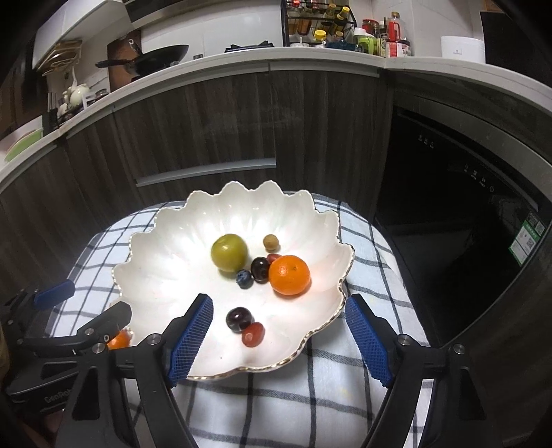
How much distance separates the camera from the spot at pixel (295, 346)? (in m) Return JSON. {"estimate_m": 0.148}
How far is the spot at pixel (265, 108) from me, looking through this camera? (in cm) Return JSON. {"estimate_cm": 58.0}
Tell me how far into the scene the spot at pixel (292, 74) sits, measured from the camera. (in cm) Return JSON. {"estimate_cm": 50.3}
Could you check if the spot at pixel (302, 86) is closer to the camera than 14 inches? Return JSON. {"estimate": false}
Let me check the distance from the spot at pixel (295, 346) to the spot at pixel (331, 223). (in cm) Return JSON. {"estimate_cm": 14.9}
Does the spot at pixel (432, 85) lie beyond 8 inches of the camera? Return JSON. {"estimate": true}
